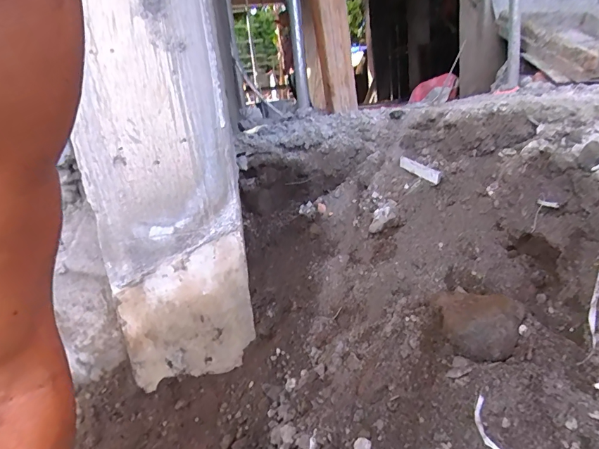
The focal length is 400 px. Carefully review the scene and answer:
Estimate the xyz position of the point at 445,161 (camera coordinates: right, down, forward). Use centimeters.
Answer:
(43.0, -18.6, 114.1)

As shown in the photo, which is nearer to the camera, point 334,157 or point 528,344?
point 528,344

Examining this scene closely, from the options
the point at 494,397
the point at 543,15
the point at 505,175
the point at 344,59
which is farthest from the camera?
the point at 543,15

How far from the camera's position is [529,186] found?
95.3cm

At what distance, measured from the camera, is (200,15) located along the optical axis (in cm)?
90.9

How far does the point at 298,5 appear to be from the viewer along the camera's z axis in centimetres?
145.2

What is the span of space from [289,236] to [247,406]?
1.585ft

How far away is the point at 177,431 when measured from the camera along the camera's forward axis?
1.060 metres

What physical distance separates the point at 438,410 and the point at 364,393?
0.193 metres

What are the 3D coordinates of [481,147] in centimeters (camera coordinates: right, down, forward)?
(51.1, -21.7, 108.0)

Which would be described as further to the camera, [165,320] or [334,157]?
[334,157]

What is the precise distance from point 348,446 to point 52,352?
71.5 cm

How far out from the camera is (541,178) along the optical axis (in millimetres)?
930

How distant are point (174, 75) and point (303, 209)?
0.519 metres

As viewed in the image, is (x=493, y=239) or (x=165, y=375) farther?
(x=165, y=375)

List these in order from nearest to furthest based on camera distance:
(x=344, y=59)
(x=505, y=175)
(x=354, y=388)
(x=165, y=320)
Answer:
1. (x=354, y=388)
2. (x=505, y=175)
3. (x=165, y=320)
4. (x=344, y=59)

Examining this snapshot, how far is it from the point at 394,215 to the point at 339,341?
378mm

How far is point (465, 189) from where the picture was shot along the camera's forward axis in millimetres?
1064

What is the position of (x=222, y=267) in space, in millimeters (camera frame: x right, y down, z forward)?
(-210, 116, 1097)

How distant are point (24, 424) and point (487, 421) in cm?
64.2

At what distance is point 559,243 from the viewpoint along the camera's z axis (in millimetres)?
882

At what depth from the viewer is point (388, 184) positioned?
122.4 centimetres

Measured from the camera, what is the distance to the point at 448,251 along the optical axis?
3.406 ft
